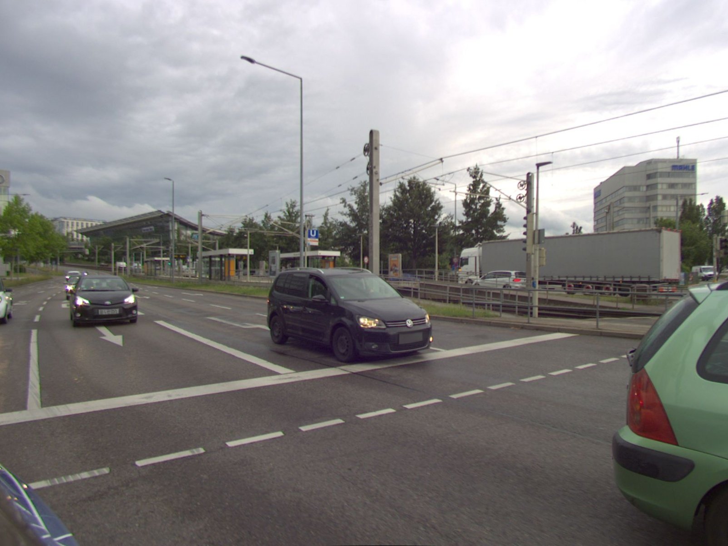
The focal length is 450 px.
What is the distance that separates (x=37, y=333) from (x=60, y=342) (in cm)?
261

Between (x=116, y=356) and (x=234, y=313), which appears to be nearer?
(x=116, y=356)

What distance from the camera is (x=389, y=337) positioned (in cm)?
757

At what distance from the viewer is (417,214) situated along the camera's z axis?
52443 mm

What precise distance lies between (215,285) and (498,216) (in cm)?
2785

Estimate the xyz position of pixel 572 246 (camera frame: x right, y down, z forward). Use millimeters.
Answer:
(14039, -1734, 29833)

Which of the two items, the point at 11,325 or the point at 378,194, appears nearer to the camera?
the point at 11,325

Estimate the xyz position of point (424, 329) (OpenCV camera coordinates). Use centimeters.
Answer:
(106, 96, 783)

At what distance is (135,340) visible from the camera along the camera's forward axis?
11.3 meters

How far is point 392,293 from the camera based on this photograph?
30.1 ft

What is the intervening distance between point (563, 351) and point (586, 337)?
2.10m

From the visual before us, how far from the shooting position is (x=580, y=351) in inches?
339

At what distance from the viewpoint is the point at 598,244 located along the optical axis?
28390mm

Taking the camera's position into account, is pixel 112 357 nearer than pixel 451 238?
Yes

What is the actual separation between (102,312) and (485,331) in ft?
36.6

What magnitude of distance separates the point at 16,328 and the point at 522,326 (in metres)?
15.1

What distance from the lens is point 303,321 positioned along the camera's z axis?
354 inches

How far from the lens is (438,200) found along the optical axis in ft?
178

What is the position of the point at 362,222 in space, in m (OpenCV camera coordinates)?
(-0.14, -6.95, 64.11)

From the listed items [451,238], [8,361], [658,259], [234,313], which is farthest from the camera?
[451,238]

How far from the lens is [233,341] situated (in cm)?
1089

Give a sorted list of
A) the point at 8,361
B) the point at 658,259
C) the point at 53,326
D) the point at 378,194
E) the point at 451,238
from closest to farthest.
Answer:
the point at 8,361 → the point at 53,326 → the point at 378,194 → the point at 658,259 → the point at 451,238

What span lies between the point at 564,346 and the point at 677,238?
20.9 m
